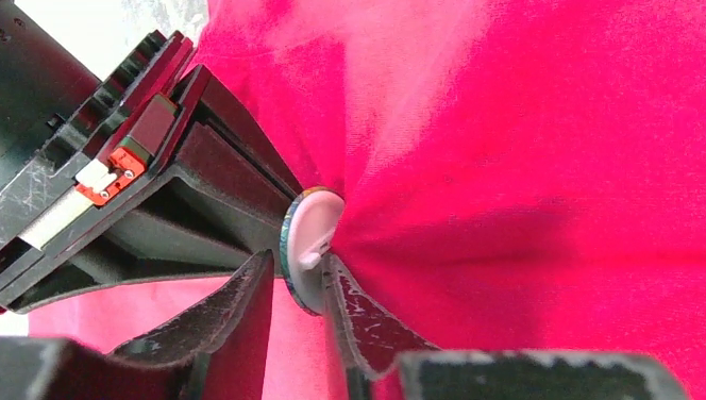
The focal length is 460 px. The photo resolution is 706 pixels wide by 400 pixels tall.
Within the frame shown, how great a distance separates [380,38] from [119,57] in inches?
9.10

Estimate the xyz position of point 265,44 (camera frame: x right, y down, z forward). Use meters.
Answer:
(-0.039, -0.069, 0.201)

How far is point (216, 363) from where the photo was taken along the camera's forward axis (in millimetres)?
63

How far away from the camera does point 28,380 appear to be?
0.030 m

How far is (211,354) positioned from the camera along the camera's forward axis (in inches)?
2.59

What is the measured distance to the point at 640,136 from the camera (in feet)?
0.370

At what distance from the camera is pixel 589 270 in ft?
0.397

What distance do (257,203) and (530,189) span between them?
7.7cm

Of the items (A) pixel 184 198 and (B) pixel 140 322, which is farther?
(B) pixel 140 322

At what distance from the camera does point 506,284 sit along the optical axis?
0.133m

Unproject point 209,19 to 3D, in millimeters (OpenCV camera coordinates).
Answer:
(-74, -93, 233)

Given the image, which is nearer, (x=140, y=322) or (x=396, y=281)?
(x=396, y=281)

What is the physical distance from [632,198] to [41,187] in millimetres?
140

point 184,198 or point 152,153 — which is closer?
point 152,153

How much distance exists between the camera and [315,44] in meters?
0.182

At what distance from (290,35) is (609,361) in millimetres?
181

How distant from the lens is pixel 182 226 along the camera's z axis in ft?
0.460

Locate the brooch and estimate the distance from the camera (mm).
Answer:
(307, 250), 145 mm
